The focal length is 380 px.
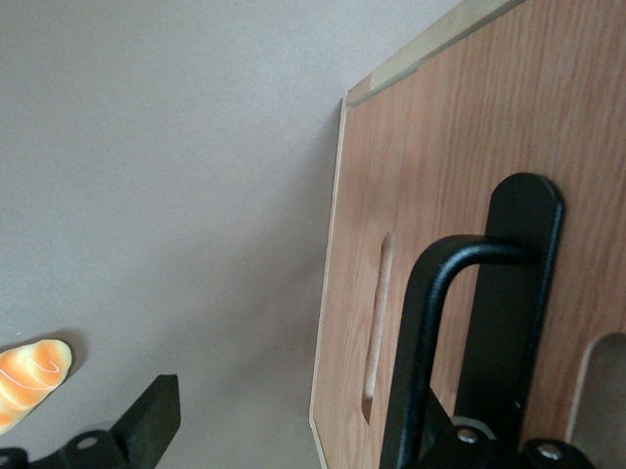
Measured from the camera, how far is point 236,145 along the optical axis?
0.34 meters

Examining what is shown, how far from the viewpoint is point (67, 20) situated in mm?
293

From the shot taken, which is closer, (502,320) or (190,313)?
(502,320)

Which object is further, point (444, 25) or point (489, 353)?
point (444, 25)

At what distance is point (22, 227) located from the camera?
31.4 centimetres

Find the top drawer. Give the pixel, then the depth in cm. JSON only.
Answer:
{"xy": [440, 187], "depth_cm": 16.9}

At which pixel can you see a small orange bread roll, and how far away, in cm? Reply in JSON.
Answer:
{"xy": [29, 375], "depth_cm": 31.2}

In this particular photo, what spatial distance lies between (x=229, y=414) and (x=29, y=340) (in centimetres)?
19.3

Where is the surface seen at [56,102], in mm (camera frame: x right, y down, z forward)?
(-208, -111, 302)

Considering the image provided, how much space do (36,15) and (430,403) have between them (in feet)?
1.23

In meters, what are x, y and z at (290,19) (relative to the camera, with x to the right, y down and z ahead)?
(-0.021, -0.191, 0.325)

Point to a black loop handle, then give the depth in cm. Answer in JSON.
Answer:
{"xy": [427, 333], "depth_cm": 11.0}

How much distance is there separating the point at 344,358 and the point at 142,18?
315mm

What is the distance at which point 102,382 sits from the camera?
0.35m

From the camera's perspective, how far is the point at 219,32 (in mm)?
316

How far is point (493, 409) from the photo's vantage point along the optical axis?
0.12 m

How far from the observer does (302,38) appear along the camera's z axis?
0.33 metres

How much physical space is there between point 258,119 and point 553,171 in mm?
270

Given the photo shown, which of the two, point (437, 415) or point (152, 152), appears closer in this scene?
point (437, 415)

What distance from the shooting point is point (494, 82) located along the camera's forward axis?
138 millimetres
